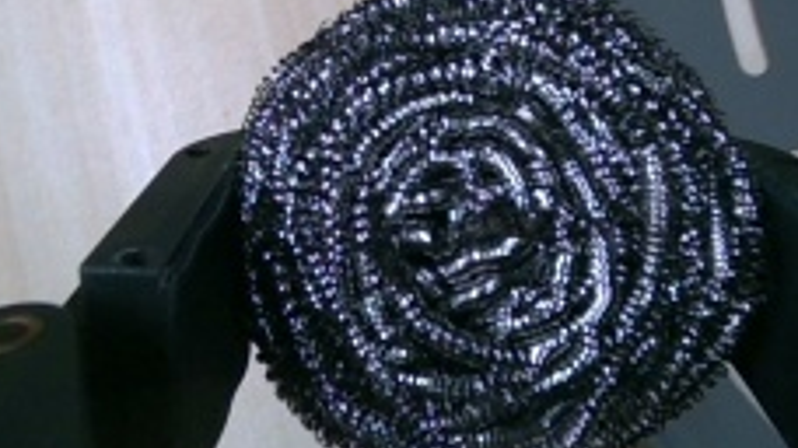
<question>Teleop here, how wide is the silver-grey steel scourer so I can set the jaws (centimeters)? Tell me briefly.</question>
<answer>It measures about 5.3 centimetres.</answer>
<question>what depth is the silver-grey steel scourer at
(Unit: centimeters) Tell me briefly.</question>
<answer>The depth is 7.6 centimetres.</answer>
